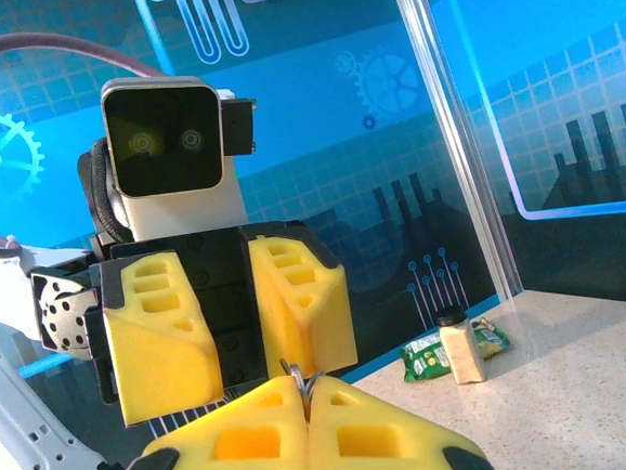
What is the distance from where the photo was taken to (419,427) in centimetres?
6.9

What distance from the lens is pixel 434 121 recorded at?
88.9 cm

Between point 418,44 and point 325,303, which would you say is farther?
point 418,44

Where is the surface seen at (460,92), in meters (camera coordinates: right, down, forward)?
(0.298, -0.288, 0.867)

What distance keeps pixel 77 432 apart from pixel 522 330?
2.427 ft

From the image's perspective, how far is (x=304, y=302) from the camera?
0.410 ft

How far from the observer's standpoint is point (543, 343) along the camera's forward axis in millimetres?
638

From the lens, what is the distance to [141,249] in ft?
0.56

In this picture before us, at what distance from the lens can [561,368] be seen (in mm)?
560

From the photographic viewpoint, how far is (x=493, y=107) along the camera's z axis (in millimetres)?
808

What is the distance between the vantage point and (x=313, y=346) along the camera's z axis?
0.11 metres

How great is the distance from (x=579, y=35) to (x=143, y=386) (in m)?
0.74

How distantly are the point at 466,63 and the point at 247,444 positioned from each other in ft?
2.92

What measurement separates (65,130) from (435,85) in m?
0.69

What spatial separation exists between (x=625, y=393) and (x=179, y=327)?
21.66 inches

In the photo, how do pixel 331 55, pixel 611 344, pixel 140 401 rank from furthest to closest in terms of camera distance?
pixel 331 55, pixel 611 344, pixel 140 401

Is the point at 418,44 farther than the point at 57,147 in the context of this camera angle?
Yes

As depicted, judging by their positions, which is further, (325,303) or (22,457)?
(22,457)

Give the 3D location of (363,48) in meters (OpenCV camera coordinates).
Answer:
(0.099, -0.369, 0.845)

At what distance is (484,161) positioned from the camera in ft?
2.87

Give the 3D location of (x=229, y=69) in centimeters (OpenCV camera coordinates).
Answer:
(-15.1, -29.6, 76.1)

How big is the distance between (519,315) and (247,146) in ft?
2.39

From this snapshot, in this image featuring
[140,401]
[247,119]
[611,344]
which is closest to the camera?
[140,401]
